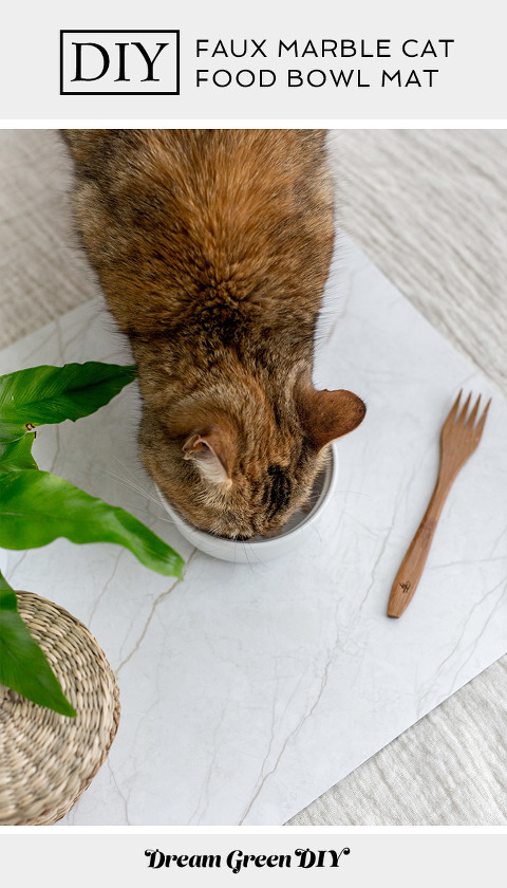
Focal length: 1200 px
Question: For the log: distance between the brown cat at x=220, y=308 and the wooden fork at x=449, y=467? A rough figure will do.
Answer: ~21 cm.

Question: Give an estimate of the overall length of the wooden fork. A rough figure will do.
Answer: ~17 cm.

